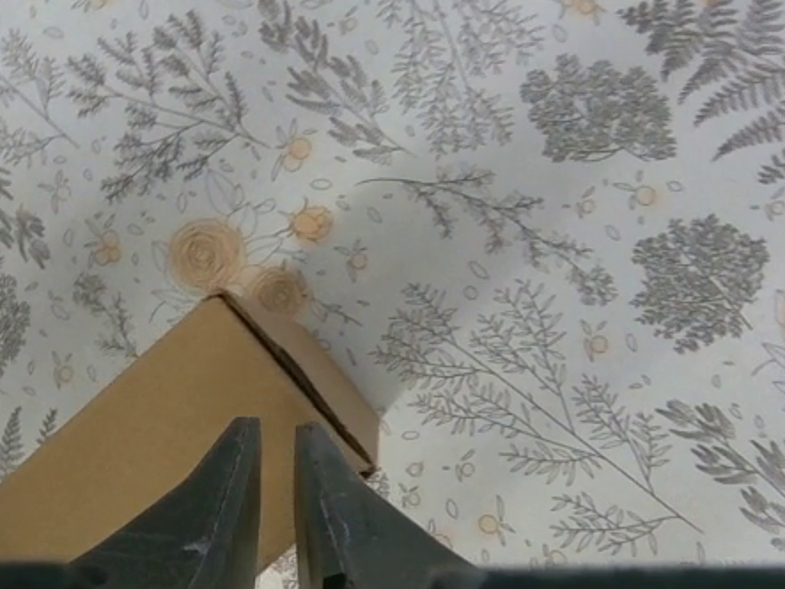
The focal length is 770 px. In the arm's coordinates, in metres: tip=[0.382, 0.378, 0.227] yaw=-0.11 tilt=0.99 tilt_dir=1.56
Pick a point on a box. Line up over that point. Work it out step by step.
Box: pixel (238, 364)
Spot straight below the gripper: (300, 430)
Error right in the picture ~ -0.015 m
Error up in the picture ~ 0.016 m
Picture right, in the arm's axes = (cos(yaw), sin(yaw)) = (cos(-0.11), sin(-0.11)) = (0.994, -0.110)
Picture up, in the arm's axes = (-sin(yaw), cos(yaw)) = (0.110, 0.994)
Move = error right * picture right + error up * picture up = -0.015 * (0.994, -0.110) + 0.016 * (0.110, 0.994) = (-0.013, 0.018) m
Target = tip + move = (0.382, 0.378) + (-0.013, 0.018) = (0.369, 0.396) m
Length of the move = sqrt((-0.013)**2 + 0.018**2) = 0.022 m
Already lined up (within 0.02 m)? 0.022 >= 0.02, so no
